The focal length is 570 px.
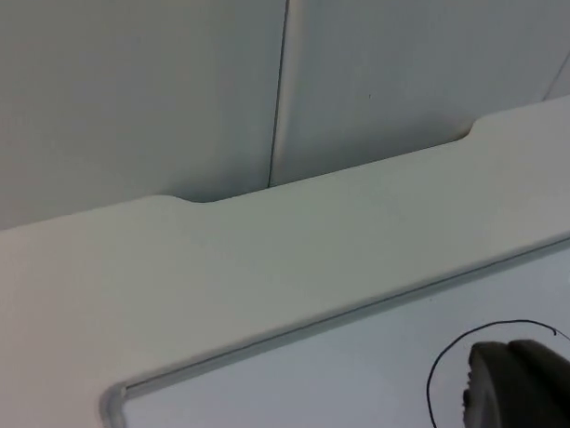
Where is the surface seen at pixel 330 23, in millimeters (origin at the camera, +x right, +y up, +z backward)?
(41, 170, -516)

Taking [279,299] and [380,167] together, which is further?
[380,167]

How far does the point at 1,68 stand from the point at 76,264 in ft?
0.644

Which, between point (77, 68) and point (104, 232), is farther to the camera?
point (104, 232)

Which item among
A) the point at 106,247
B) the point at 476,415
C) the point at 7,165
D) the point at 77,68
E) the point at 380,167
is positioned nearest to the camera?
the point at 476,415

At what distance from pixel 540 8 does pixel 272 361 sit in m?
0.467

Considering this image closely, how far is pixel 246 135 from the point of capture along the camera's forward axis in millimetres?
592

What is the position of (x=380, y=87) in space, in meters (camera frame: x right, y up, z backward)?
(0.103, 0.136, -0.620)

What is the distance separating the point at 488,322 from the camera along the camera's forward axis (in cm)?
53.7

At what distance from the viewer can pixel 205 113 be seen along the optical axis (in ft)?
1.776

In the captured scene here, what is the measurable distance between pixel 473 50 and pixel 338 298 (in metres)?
0.316

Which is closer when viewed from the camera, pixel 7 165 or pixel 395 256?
pixel 7 165

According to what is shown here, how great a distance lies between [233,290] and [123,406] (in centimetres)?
14.1

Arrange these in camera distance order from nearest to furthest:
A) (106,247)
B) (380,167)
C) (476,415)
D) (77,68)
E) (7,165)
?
(476,415) → (77,68) → (7,165) → (106,247) → (380,167)

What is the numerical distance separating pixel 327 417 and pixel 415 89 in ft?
1.223

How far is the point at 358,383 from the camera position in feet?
1.595

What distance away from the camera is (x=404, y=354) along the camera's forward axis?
1.664ft

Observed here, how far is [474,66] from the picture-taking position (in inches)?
25.82

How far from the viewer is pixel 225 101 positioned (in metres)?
0.540

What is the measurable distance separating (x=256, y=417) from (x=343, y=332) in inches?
4.36

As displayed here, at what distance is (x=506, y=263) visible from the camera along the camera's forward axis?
0.584m

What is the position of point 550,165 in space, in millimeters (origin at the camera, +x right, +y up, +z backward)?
(318, 58, -692)

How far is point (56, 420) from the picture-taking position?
17.60 inches
